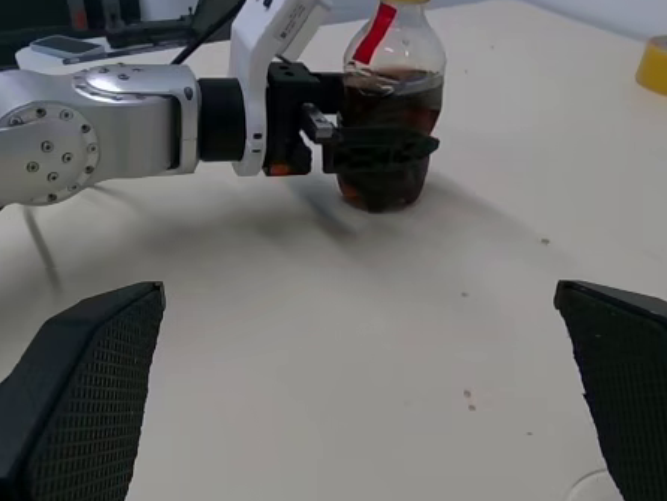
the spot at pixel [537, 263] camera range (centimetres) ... 33
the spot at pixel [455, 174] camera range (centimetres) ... 41
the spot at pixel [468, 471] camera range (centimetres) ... 23
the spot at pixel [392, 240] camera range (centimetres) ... 35
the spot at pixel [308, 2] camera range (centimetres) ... 30
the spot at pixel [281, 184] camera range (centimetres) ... 40
